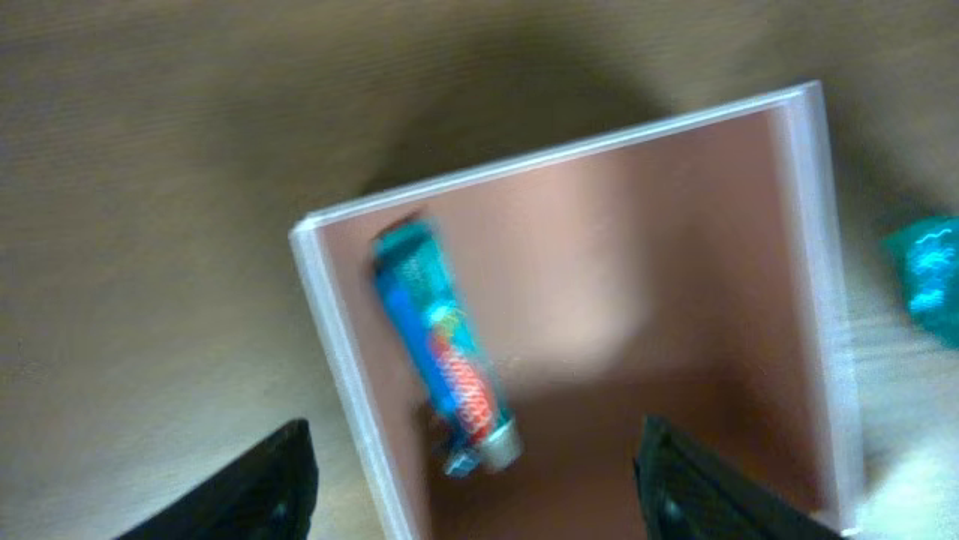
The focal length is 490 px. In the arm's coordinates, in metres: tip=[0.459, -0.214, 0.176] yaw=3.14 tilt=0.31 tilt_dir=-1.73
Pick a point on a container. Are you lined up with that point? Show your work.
Container: pixel (640, 240)
Where the gripper would land: (463, 281)
Gap right in the picture ≈ 0.100 m
Gap up in the picture ≈ 0.024 m
Picture right, in the arm's axes = (cos(yaw), sin(yaw)) = (cos(3.14), sin(3.14)) = (-1.000, 0.002)
Picture up, in the arm's axes = (-sin(yaw), cos(yaw)) = (-0.002, -1.000)
Move = gap right × picture right + gap up × picture up = 0.100 × (-1.000, 0.002) + 0.024 × (-0.002, -1.000) = (-0.100, -0.024) m
Goal = tip + move = (0.459, -0.214) + (-0.100, -0.024) = (0.359, -0.238) m
Distance to move = √((-0.100)² + (-0.024)²) = 0.103 m
Lined up (within 0.02 m)? 0.103 ≥ 0.02, so no
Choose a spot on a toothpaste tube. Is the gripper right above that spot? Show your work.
Toothpaste tube: pixel (411, 278)
Where the gripper would land: (463, 281)
Gap right in the picture ≈ -0.028 m
Gap up in the picture ≈ 0.004 m
Picture right, in the arm's axes = (cos(yaw), sin(yaw)) = (cos(3.14), sin(3.14)) = (-1.000, 0.002)
Picture up, in the arm's axes = (-sin(yaw), cos(yaw)) = (-0.002, -1.000)
Move = gap right × picture right + gap up × picture up = -0.028 × (-1.000, 0.002) + 0.004 × (-0.002, -1.000) = (0.028, -0.004) m
Goal = tip + move = (0.459, -0.214) + (0.028, -0.004) = (0.487, -0.218) m
Distance to move = √(0.028² + (-0.004)²) = 0.028 m
Lined up (within 0.02 m)? 0.028 ≥ 0.02, so no
